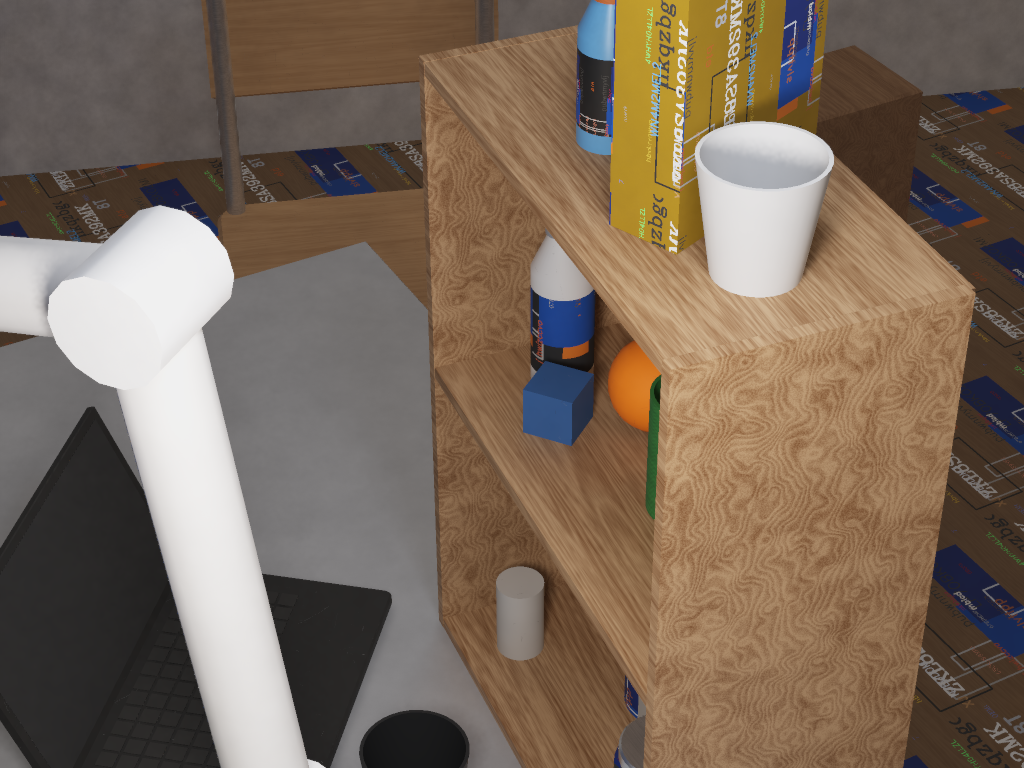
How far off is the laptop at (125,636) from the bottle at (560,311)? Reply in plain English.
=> The bottle at (560,311) and the laptop at (125,636) are 1.7 feet apart.
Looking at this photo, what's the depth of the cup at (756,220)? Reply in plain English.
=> The camera sees the cup at (756,220) at a depth of 4.2 feet.
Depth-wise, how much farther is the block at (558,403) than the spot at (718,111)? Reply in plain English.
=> The extra depth of the block at (558,403) over the spot at (718,111) is 1.0 feet.
